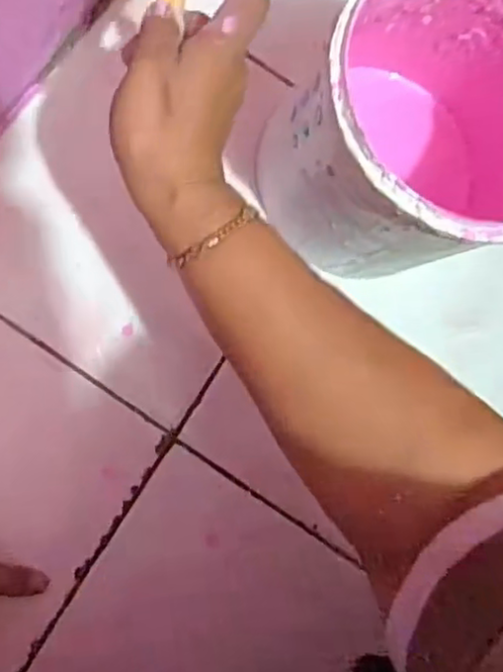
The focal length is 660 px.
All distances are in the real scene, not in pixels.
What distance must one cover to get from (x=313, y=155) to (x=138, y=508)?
11.01 inches

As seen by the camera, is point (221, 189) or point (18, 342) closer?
point (221, 189)

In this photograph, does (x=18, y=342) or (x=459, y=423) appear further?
(x=18, y=342)

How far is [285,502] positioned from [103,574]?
0.455 ft

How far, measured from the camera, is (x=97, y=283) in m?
0.500

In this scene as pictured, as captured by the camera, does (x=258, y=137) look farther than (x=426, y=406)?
Yes

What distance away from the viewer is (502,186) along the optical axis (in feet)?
1.594

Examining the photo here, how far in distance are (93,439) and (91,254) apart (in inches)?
5.50

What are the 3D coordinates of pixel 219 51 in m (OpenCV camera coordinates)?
(-0.015, -0.138, 0.310)

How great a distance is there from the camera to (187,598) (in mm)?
486

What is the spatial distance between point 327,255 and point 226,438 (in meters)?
0.155

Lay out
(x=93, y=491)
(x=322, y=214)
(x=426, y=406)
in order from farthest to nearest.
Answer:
(x=93, y=491) > (x=322, y=214) > (x=426, y=406)

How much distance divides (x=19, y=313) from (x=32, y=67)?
192 millimetres

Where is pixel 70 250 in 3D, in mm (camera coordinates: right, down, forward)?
(-140, -66, 496)

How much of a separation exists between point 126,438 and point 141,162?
25.6cm

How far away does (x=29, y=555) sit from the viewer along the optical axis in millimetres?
471

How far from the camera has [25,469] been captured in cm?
48.0

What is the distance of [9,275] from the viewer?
486 mm

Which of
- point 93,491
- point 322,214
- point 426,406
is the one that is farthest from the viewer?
point 93,491

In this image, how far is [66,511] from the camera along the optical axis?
0.483 metres

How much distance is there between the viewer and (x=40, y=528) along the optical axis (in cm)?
47.6

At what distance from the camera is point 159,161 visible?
303mm

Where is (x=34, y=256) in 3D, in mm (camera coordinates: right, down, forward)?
(-167, -61, 490)
